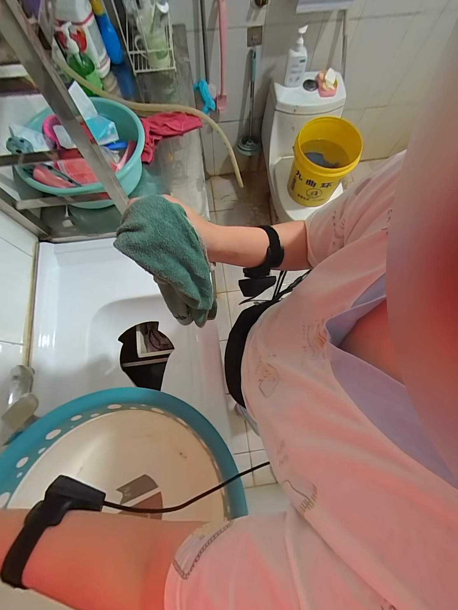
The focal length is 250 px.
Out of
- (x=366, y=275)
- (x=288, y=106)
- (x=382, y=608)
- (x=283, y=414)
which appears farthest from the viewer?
(x=288, y=106)

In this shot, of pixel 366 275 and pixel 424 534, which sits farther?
pixel 366 275

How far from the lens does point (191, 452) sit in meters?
0.647

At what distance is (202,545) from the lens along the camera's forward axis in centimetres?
22.1

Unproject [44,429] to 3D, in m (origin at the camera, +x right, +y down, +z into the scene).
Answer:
(-0.365, 0.246, 0.496)

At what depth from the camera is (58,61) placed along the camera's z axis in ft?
2.647

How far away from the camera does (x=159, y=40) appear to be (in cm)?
85.1

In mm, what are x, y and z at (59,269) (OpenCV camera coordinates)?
(-509, -105, 751)

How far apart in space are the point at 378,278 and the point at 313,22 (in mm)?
1327

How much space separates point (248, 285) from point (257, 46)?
4.151 ft

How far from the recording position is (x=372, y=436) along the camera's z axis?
18.6cm

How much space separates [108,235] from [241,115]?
120.1 centimetres

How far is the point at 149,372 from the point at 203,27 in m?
1.430

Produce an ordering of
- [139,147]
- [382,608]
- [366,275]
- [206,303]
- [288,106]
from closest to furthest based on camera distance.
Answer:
[382,608], [366,275], [206,303], [139,147], [288,106]

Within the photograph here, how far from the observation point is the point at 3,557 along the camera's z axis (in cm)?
23.6

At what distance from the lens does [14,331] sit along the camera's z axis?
2.001 ft

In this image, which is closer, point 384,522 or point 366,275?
point 384,522

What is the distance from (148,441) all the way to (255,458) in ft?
2.722

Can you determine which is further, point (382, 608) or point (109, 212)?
point (109, 212)

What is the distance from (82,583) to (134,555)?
0.047 m

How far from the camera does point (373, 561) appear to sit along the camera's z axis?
0.466 ft

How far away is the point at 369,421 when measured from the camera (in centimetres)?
19.5

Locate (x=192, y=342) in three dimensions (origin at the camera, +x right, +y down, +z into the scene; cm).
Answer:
(-12.9, 13.1, 88.0)
